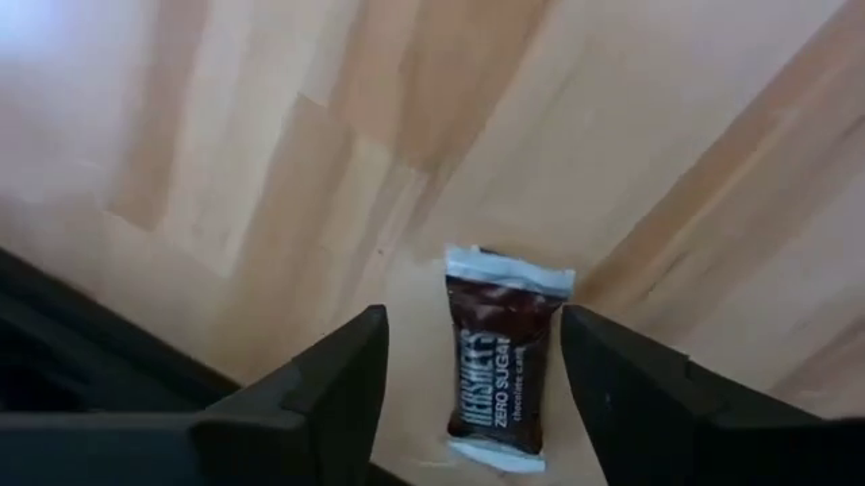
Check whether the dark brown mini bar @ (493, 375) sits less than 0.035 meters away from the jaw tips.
yep
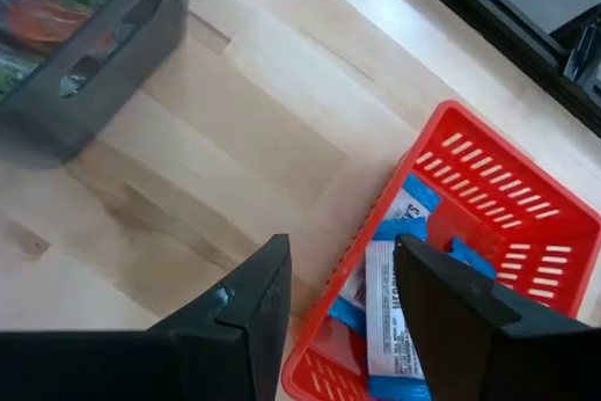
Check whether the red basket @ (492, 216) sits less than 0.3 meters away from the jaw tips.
yep
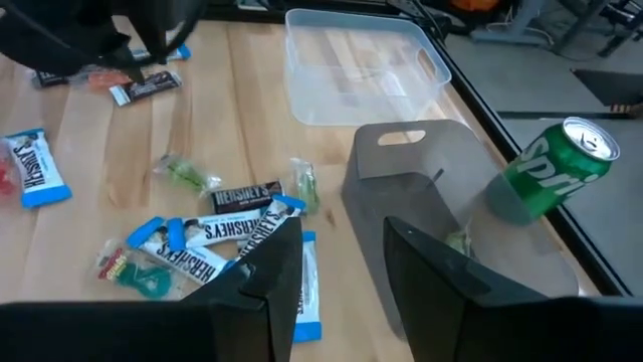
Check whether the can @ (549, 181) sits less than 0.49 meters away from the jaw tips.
yep
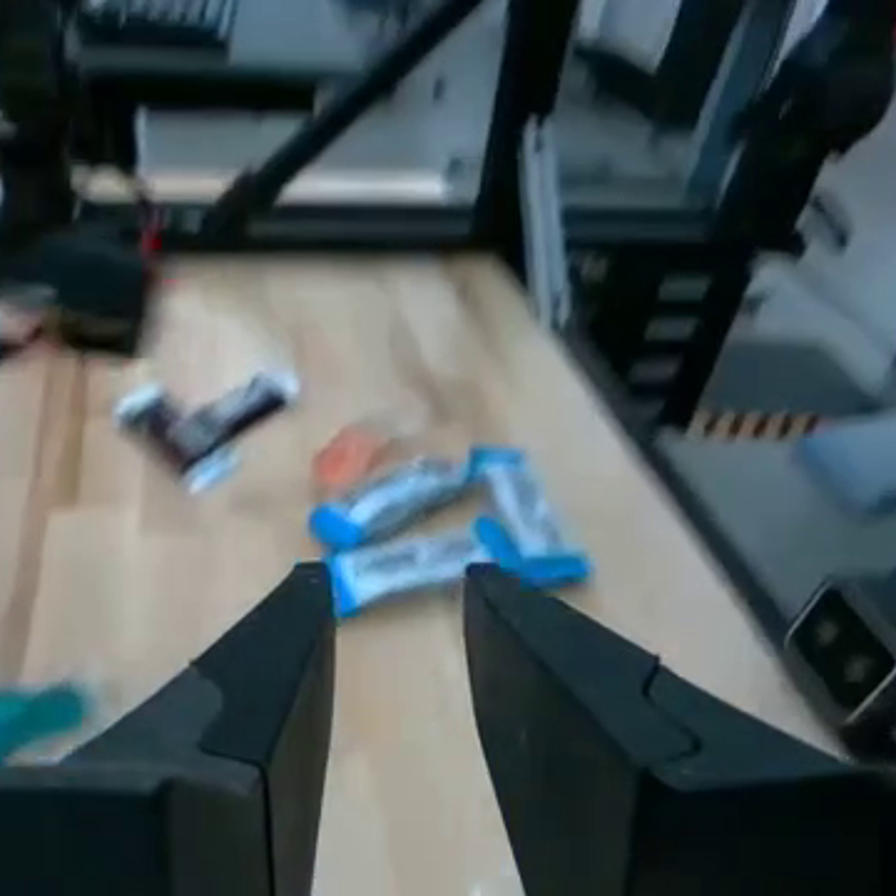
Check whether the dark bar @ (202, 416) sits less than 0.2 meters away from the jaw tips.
nope
